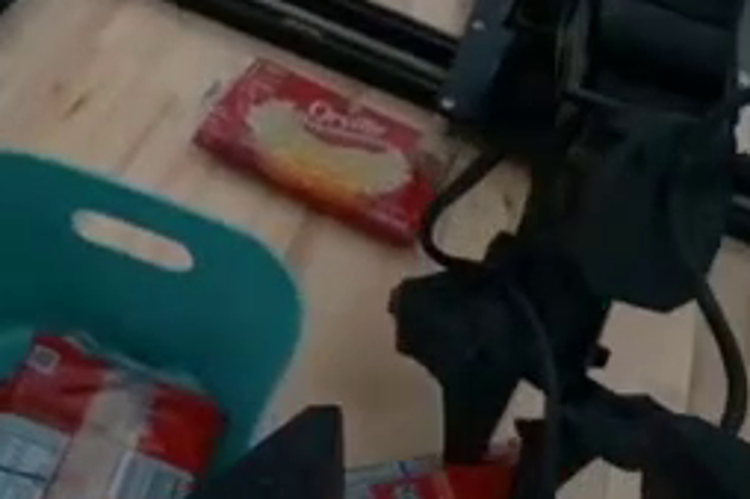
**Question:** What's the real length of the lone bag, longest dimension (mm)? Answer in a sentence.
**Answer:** The physical length of the lone bag comes to roughly 162 mm.

